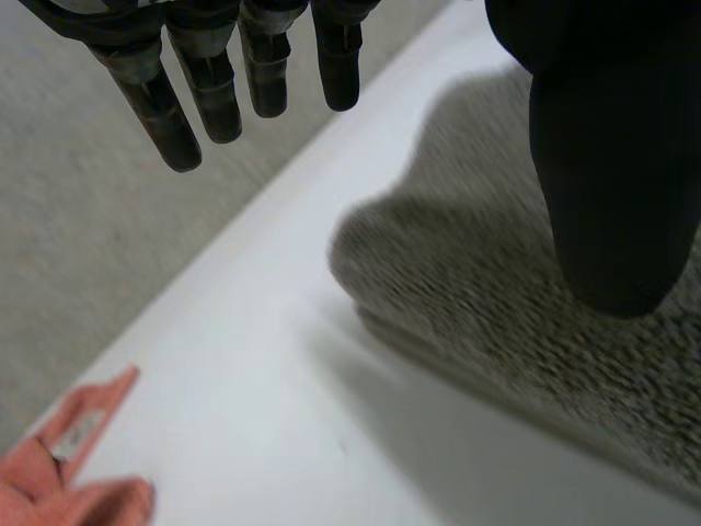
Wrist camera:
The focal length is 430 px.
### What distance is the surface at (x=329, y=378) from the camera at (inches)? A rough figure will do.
~10 in

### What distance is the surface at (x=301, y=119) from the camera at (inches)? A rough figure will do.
~27 in

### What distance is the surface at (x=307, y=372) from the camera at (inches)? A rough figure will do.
~10 in

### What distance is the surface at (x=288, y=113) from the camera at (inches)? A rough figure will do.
~27 in

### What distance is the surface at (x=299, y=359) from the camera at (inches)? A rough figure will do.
~11 in

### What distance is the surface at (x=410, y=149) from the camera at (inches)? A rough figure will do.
~16 in

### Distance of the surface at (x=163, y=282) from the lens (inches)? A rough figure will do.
~25 in

